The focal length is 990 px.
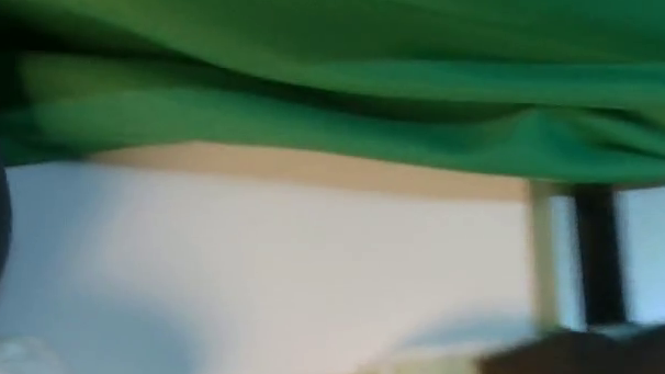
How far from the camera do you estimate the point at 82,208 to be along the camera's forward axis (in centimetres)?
24.5

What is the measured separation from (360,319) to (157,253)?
5.1 cm

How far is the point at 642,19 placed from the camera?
21.4cm

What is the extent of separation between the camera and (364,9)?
0.683ft

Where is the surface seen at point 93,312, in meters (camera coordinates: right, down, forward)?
(-0.055, 0.029, 0.238)

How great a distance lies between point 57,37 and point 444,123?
8.8cm

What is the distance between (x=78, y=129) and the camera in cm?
23.6

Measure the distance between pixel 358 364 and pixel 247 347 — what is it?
0.026 metres

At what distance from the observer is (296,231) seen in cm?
24.0

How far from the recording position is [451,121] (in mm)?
229

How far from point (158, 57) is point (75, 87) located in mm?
20

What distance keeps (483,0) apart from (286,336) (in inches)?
3.51

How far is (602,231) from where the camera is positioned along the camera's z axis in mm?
233

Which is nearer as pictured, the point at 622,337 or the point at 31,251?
the point at 622,337

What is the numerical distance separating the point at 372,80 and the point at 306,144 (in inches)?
0.88

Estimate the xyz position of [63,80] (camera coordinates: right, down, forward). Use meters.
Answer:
(-0.060, -0.024, 0.232)

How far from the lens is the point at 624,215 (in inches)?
9.19

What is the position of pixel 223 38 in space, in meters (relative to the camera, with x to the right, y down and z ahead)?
(-0.023, -0.032, 0.218)

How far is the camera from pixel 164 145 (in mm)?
248
